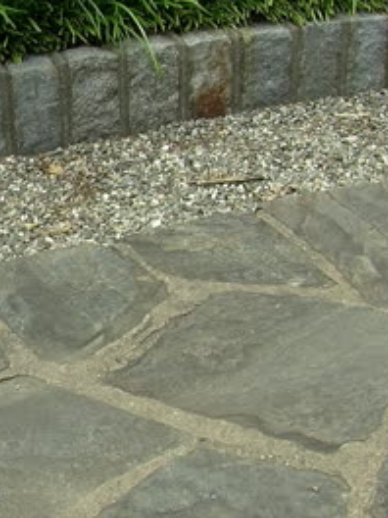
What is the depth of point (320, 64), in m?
3.60
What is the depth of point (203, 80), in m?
3.47
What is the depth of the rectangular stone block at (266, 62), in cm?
353.5
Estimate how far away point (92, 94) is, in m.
3.34
